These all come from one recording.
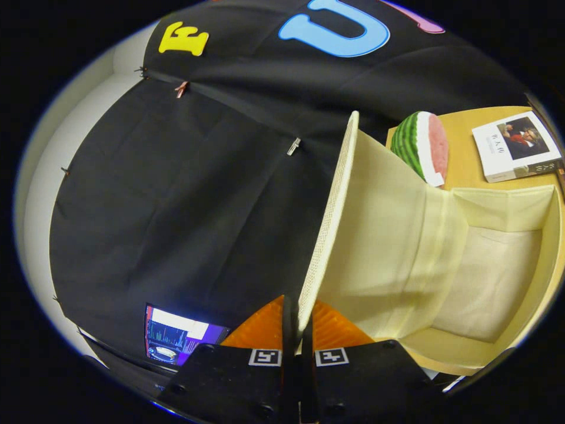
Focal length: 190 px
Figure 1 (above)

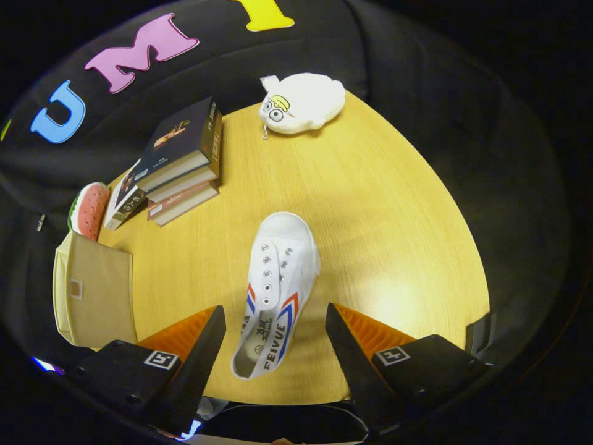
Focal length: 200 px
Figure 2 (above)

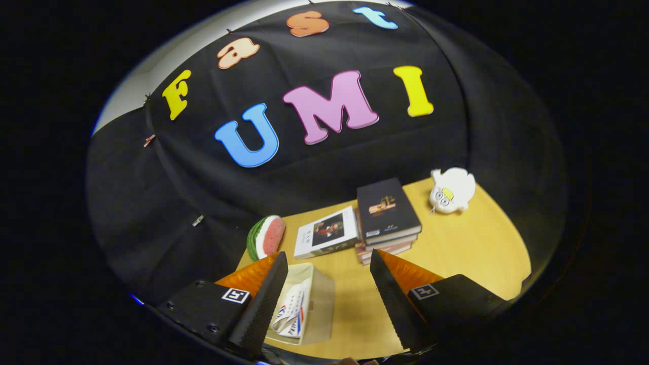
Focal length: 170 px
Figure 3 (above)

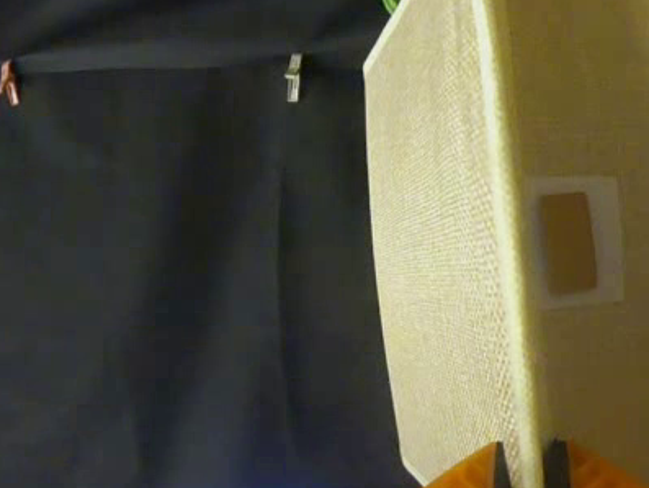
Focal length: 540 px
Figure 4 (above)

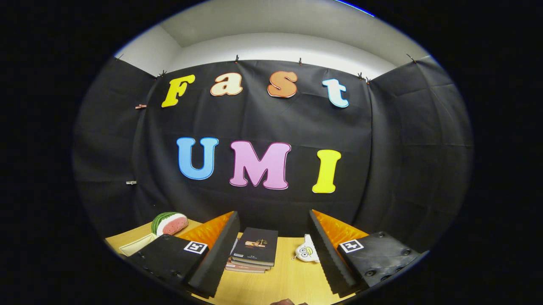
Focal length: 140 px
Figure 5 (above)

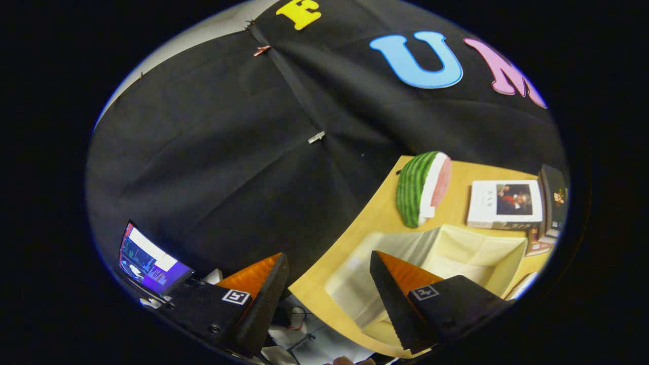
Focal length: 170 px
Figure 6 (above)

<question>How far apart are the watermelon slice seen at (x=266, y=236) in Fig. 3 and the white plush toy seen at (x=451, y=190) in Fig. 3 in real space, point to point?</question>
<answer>~75.0 cm</answer>
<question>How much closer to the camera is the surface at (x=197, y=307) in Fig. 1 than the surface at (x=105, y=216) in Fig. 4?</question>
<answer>36.6 cm</answer>
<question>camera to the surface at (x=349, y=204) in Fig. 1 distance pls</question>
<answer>~16.6 cm</answer>
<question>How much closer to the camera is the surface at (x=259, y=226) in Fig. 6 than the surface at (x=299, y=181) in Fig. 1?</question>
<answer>16.0 cm</answer>
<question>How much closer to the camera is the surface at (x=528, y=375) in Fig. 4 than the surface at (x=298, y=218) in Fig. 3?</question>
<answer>72.9 cm</answer>
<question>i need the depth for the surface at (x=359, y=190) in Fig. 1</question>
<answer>~17.2 cm</answer>
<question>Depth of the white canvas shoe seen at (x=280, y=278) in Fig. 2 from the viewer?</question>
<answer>~22.0 cm</answer>
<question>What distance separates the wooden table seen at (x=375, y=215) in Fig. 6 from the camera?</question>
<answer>~60.2 cm</answer>
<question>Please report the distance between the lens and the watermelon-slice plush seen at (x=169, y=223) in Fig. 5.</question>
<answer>~51.2 cm</answer>
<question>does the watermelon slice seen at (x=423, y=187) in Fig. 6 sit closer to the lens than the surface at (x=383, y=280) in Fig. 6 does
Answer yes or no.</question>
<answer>no</answer>
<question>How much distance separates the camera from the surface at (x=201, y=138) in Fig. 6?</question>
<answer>~59.4 cm</answer>
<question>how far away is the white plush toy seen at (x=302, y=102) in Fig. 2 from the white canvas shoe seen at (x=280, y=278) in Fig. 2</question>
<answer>~35.5 cm</answer>
